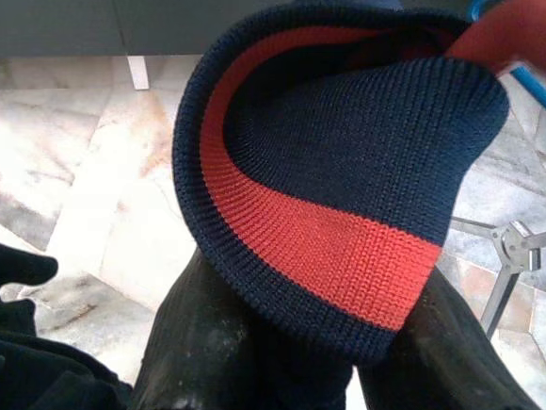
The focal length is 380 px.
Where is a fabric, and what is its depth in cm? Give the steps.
Pixel: (329, 133)
Endpoints: (247, 302), (392, 11)
Apparent size = √((392 − 247)² + (302 − 11)²) = 325 px
Actual size ≈ 5.4 cm
Depth = focal length × actual size ÷ apparent size = 380 × 5.4 ÷ 325 = 6.3 cm
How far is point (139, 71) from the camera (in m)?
0.84
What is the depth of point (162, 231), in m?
0.78
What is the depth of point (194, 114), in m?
0.06
